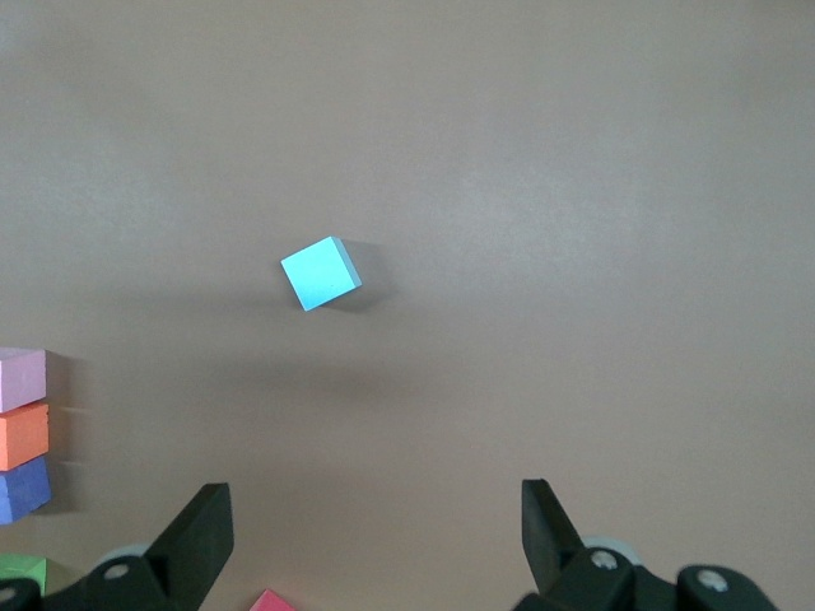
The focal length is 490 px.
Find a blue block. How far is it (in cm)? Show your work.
Location: (321, 273)
Edge pixels: (308, 247), (334, 298)
Span in the image = √((334 - 308)² + (298 - 247)²) = 57 px
Real span ≈ 5.9 cm
Depth = focal length × real span / span in the image = 490 × 5.9 / 57 = 50.7 cm
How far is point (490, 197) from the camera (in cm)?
55.3
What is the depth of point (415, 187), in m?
0.556
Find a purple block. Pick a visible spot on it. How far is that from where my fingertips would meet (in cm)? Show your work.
Where the fingertips would meet: at (377, 486), depth ≈ 16.4 cm
Purple block: at (21, 365), depth ≈ 56.4 cm
Ahead = object depth - fingertip depth = 56.4 - 16.4 = 40.0 cm
Right of the fingertips ≈ -43.9 cm
Down from the fingertips ≈ 0.8 cm
Straight-line distance = √(ahead² + right² + down²) = √(40.0² + (-43.9)² + 0.8²) = 59.4 cm
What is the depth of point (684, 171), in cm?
54.0
